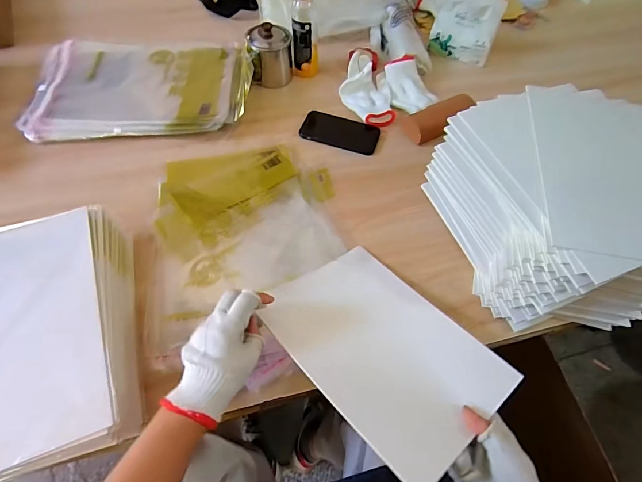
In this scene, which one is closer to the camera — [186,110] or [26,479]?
[186,110]

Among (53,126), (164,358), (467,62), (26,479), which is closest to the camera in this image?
(164,358)

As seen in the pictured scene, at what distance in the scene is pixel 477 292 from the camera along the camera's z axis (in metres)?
0.556

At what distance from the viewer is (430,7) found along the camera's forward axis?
0.885 meters

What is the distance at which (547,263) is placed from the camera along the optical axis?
1.375 ft

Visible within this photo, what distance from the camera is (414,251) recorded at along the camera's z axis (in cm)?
60.2

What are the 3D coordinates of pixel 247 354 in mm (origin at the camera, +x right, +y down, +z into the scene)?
(-78, 122, 410)

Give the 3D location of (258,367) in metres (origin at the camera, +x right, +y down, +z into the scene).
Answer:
(-0.080, 0.167, 0.498)

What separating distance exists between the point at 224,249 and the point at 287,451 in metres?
0.596

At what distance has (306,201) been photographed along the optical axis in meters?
0.638

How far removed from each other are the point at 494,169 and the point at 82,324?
2.009ft

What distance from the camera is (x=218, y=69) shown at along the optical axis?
76.5cm

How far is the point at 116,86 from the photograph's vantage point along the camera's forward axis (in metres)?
0.739

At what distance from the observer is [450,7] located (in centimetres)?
80.2

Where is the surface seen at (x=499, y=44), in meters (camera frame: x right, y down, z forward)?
(0.437, -0.480, 0.877)

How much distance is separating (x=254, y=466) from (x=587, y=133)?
718mm

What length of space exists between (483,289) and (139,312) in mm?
491

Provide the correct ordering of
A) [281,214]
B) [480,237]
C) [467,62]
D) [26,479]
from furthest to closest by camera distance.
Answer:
[26,479], [467,62], [281,214], [480,237]

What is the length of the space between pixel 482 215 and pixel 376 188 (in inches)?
7.78

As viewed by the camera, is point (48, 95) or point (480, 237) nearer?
point (480, 237)

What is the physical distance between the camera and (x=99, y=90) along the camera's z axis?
0.735 metres

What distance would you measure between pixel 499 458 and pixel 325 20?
865 mm

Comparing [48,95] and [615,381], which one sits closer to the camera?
[48,95]
